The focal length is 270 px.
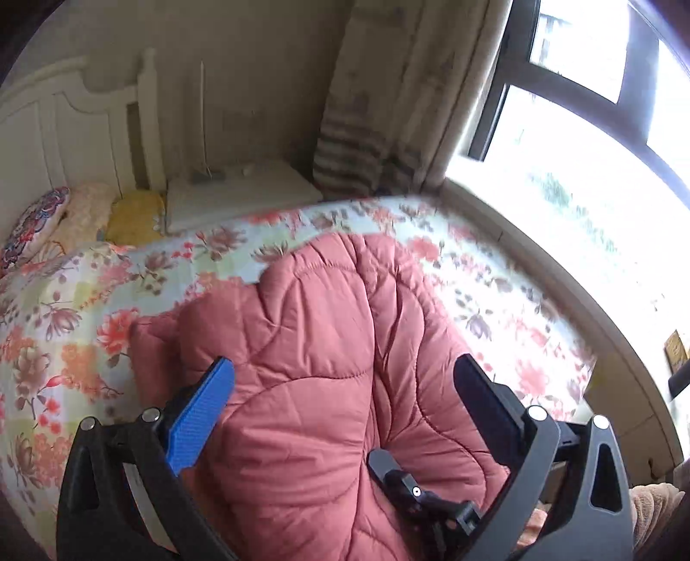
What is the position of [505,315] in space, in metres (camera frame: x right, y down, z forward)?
(0.277, 0.054, 0.394)

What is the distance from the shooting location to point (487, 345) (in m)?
0.345

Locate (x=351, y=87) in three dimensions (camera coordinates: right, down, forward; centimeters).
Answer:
(2.7, -66.2, 72.0)

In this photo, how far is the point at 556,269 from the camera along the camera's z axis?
1.478ft

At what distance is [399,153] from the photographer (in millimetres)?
745

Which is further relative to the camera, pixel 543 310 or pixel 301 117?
pixel 301 117

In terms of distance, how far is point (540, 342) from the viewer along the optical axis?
1.193 feet

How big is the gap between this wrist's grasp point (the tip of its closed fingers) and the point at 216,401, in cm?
6.6

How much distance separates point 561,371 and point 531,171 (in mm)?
827

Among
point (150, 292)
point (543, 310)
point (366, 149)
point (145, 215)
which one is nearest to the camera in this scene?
point (150, 292)

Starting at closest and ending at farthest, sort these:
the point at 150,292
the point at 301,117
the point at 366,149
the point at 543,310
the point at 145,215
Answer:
1. the point at 150,292
2. the point at 543,310
3. the point at 145,215
4. the point at 366,149
5. the point at 301,117

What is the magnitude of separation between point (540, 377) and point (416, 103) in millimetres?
740

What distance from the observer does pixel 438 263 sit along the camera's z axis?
0.462m

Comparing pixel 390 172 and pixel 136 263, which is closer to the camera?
pixel 136 263

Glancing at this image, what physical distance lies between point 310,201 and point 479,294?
2.058 feet

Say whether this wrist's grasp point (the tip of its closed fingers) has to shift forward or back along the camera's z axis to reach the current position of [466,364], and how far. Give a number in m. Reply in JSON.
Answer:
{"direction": "back", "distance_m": 0.031}

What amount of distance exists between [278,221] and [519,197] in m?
0.749

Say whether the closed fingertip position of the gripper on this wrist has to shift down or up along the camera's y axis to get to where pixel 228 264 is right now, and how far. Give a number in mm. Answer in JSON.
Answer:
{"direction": "up", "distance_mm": 64}

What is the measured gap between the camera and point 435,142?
1.909ft

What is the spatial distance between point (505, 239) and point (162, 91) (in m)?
1.189

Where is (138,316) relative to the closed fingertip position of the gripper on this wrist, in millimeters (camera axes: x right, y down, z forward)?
(-274, 9, 146)

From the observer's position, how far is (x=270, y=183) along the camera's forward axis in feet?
2.883

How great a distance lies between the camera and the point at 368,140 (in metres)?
0.822

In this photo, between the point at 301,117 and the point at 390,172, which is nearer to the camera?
the point at 390,172

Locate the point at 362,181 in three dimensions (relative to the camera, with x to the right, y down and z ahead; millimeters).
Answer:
(67, -367, 906)

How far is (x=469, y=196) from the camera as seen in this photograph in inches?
23.96

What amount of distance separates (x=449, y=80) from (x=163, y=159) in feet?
3.273
